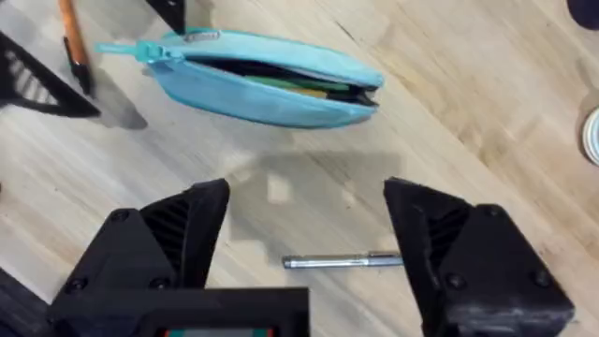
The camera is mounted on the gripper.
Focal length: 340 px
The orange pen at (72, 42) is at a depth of 0.360 m.
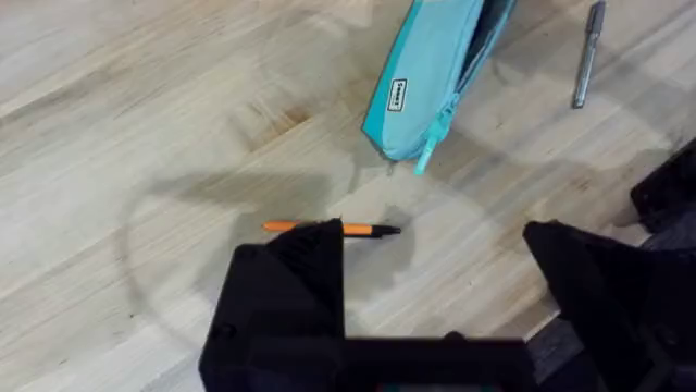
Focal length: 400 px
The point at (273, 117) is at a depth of 0.411 m.
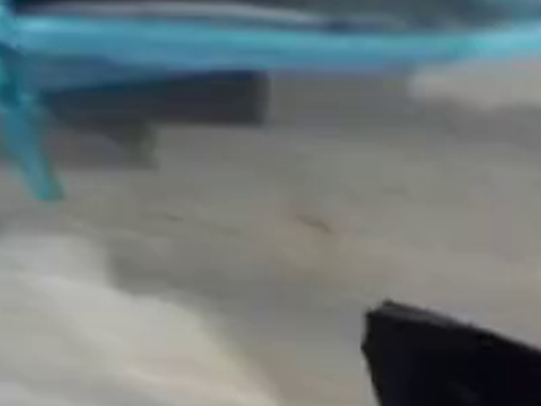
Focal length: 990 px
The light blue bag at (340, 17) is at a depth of 0.214 m.
